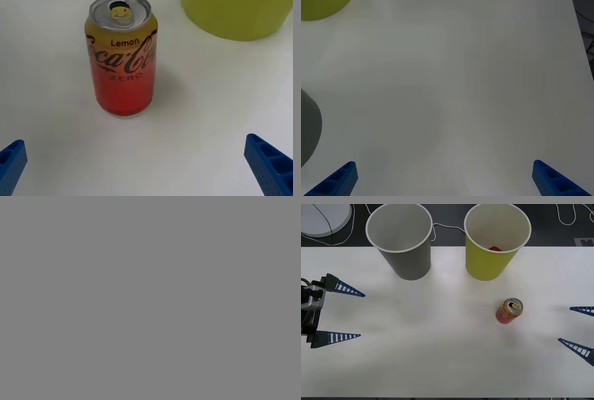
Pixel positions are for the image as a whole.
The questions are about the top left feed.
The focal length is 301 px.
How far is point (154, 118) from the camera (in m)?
0.330
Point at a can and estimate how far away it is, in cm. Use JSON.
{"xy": [121, 65], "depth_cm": 26.4}
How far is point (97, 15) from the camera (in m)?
0.258
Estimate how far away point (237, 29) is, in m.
0.404
